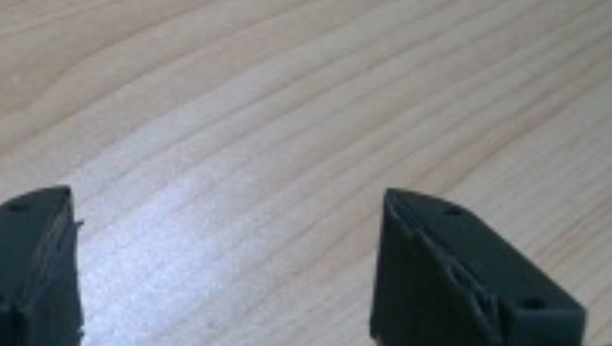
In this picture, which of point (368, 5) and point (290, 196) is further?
point (368, 5)

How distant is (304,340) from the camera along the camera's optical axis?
14.8 centimetres

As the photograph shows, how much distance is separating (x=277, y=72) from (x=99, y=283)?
0.246 feet

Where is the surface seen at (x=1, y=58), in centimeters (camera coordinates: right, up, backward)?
(-6.9, 2.6, -15.9)

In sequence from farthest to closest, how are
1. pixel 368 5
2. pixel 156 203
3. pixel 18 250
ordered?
pixel 368 5
pixel 156 203
pixel 18 250

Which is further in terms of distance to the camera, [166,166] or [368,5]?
[368,5]

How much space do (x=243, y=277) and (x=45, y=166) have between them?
4.8cm

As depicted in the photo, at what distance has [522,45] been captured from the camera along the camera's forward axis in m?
0.227

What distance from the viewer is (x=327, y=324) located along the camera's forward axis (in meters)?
0.152

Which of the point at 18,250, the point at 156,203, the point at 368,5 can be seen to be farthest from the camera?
the point at 368,5

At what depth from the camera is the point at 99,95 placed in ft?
0.534

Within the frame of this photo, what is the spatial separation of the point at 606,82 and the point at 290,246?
12.1 cm

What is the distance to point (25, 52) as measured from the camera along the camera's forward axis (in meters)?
0.162

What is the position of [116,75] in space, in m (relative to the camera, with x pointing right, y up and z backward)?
(-0.044, 0.023, -0.168)

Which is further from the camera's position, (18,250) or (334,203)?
(334,203)

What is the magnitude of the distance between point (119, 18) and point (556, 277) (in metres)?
0.122

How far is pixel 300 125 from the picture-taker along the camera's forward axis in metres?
0.180

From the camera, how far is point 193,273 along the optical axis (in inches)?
5.77

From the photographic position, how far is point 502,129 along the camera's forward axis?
0.204m

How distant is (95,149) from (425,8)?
0.110 m

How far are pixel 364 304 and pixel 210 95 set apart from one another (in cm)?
6.1

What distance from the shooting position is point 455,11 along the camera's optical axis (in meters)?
0.225

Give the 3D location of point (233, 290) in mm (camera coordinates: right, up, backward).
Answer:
(-15, -24, -148)
